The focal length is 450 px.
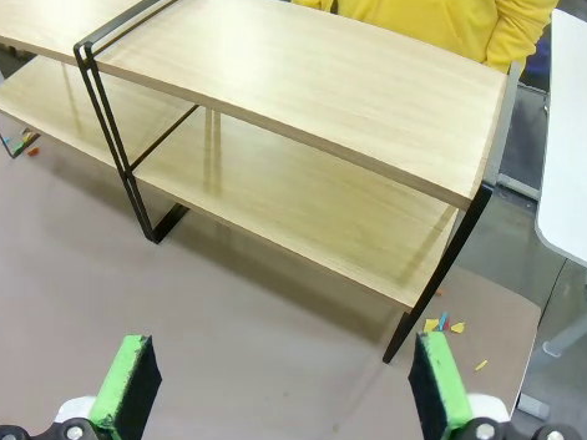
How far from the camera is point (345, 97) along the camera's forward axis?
0.37 m

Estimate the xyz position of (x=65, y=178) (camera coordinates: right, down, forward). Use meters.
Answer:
(-0.405, -0.076, 0.739)

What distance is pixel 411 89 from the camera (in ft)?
1.25

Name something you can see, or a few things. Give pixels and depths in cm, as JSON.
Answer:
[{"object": "table", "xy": [52, 279], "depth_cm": 62.1}]

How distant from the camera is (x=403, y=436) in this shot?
490mm

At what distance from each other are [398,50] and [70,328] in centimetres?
55.5

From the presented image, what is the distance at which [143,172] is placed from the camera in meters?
0.55

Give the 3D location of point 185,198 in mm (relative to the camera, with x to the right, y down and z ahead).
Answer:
(-127, -25, 524)

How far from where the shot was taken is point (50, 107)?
628mm

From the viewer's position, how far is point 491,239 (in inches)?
63.85

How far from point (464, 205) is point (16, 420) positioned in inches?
23.15

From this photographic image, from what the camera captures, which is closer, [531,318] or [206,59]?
[206,59]

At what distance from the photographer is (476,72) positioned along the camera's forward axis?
41.0 centimetres

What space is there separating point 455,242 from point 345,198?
188 millimetres

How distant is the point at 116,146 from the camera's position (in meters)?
0.50

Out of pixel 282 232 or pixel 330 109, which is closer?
pixel 330 109

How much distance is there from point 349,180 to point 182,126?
242 mm
